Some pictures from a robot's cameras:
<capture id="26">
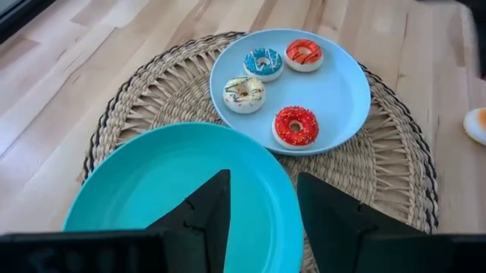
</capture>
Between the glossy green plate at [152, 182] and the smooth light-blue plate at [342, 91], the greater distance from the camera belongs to the smooth light-blue plate.
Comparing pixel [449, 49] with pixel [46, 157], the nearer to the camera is pixel [46, 157].
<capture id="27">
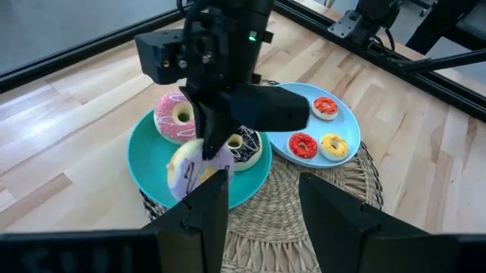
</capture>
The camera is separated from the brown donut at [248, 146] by 342 mm.
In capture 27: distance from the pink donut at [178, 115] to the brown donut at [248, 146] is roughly 108 mm
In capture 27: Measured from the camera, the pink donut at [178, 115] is 345 mm away.
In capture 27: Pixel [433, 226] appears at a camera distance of 380 mm.
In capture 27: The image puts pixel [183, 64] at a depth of 190 mm.
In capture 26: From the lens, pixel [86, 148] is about 270 mm away.
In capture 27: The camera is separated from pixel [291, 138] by 394 mm.
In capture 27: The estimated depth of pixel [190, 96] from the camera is 245 mm.
